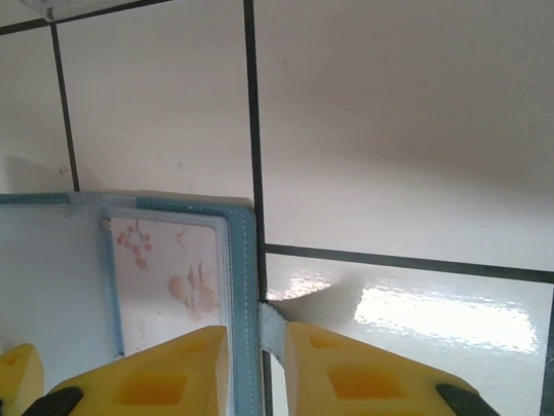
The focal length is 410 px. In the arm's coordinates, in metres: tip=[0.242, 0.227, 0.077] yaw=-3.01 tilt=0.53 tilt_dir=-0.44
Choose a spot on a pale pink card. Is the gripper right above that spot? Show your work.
Pale pink card: at (166, 261)
Where the gripper would land: (333, 257)
Offset right in the image: about -0.070 m
Offset up in the image: about -0.008 m
Image right, in the arm's axes = (cos(yaw), sin(yaw)) = (cos(-3.01), sin(-3.01)) = (-0.991, -0.131)
Image up, in the arm's axes = (-sin(yaw), cos(yaw)) = (0.131, -0.991)
Move = offset right * image right + offset up * image up = -0.070 * (-0.991, -0.131) + (-0.008) * (0.131, -0.991) = (0.068, 0.017) m
Target = tip + move = (0.242, 0.227) + (0.068, 0.017) = (0.310, 0.244) m
Distance to move = sqrt(0.068^2 + 0.017^2) = 0.070 m
Lined up (within 0.02 m)? 0.070 >= 0.02, so no
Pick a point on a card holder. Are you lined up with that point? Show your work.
Card holder: at (95, 278)
Where the gripper would land: (333, 257)
Offset right in the image: about -0.105 m
Offset up in the image: about -0.019 m
Image right, in the arm's axes = (cos(yaw), sin(yaw)) = (cos(-3.01), sin(-3.01)) = (-0.991, -0.131)
Image up, in the arm's axes = (-sin(yaw), cos(yaw)) = (0.131, -0.991)
Move = offset right * image right + offset up * image up = -0.105 * (-0.991, -0.131) + (-0.019) * (0.131, -0.991) = (0.102, 0.033) m
Target = tip + move = (0.242, 0.227) + (0.102, 0.033) = (0.344, 0.260) m
Distance to move = sqrt(0.102^2 + 0.033^2) = 0.107 m
Lined up (within 0.02 m)? 0.107 >= 0.02, so no
